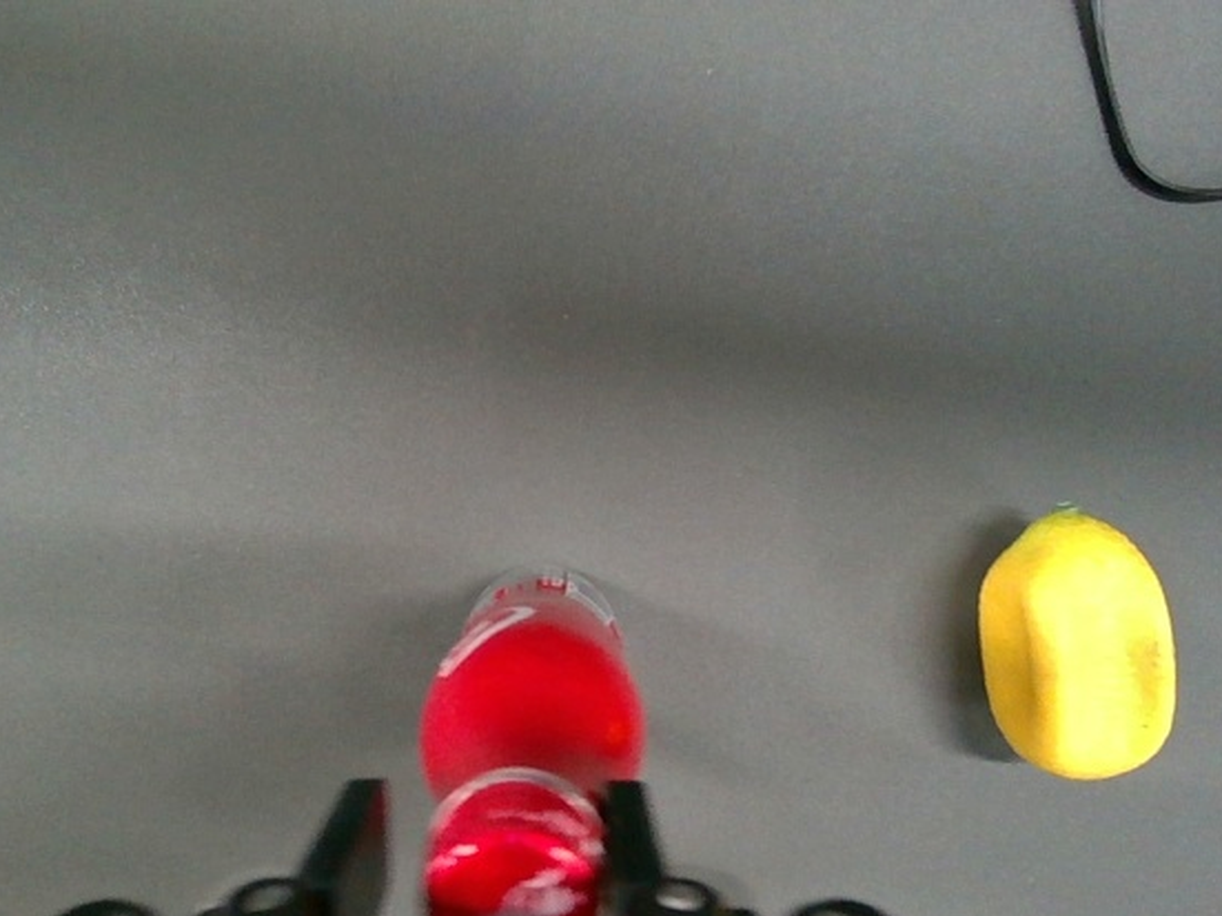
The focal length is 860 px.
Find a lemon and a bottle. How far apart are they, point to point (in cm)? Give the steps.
Lemon: pixel (1072, 611), depth ≈ 25.6 cm
Bottle: pixel (531, 721), depth ≈ 16.0 cm
Difference across the image ≈ 16.3 cm
Depth difference = 25.6 - 16.0 = 9.6 cm
Total distance = √(difference across the image² + depth difference²) = √(16.3² + 9.6²) = 18.9 cm
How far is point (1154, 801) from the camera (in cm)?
30.0
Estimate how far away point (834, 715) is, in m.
0.298
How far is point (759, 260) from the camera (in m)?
0.288
